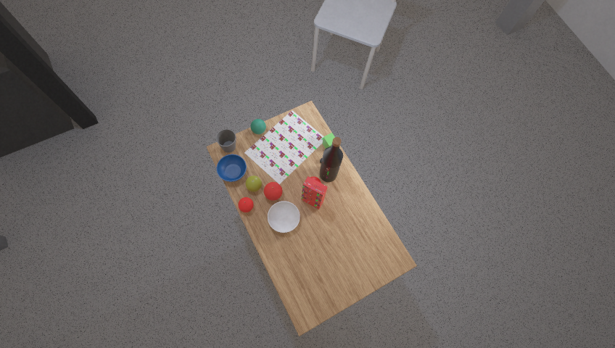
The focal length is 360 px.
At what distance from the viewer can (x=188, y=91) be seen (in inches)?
100.18

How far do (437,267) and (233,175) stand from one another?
4.550ft

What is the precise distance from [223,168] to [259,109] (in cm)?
109.9

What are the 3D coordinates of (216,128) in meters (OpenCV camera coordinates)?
(-0.616, -0.307, 2.443)

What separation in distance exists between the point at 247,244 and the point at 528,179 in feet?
6.201

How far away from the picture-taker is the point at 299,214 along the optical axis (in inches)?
55.84

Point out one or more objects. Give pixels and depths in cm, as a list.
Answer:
- bowl (231, 167): 151.3 cm
- box (313, 192): 132.5 cm
- bottle (331, 161): 133.2 cm

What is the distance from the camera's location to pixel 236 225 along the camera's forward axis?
2197 millimetres

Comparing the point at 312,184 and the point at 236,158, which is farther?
the point at 236,158

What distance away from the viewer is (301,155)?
5.100 feet

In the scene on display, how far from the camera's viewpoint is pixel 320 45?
2760 millimetres

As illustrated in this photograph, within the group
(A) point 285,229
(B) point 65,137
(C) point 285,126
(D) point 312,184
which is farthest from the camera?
(B) point 65,137

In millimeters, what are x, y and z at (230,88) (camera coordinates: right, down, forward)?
(-551, -613, 2573)

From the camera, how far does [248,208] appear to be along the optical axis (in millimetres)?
1406

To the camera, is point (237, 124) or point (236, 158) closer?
point (236, 158)

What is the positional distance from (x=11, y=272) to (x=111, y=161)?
0.808 metres

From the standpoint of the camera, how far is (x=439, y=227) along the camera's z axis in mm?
2255

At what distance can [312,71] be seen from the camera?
266.1cm
